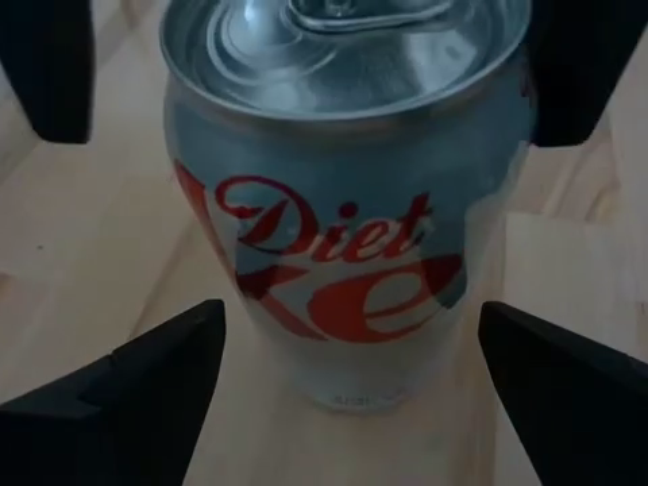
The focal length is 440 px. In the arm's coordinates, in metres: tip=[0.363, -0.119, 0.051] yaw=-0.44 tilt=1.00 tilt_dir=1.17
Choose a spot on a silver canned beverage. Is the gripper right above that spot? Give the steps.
Silver canned beverage: pixel (350, 107)
Where the gripper would land: (356, 322)
Gap right in the image: about -0.002 m
Gap up in the image: about -0.003 m
Image right, in the arm's axes = (cos(yaw), sin(yaw)) = (cos(-0.44), sin(-0.44)) = (0.905, -0.426)
Image up, in the arm's axes = (-sin(yaw), cos(yaw)) = (0.426, 0.905)
Move = gap right * image right + gap up * image up = -0.002 * (0.905, -0.426) + (-0.003) * (0.426, 0.905) = (-0.003, -0.002) m
New position = tip + move = (0.363, -0.119) + (-0.003, -0.002) = (0.360, -0.121) m
Distance to move = sqrt((-0.003)^2 + (-0.002)^2) = 0.004 m
Lined up (within 0.02 m)? 0.004 < 0.02, so yes
